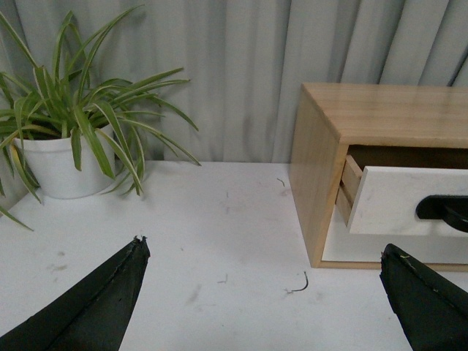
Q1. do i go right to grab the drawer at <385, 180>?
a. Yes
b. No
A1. a

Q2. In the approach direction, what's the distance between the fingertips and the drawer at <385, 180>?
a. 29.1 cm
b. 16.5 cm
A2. b

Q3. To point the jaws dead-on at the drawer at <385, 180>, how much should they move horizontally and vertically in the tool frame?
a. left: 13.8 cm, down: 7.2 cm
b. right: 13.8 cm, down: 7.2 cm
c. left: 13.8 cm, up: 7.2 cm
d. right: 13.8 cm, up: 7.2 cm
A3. b

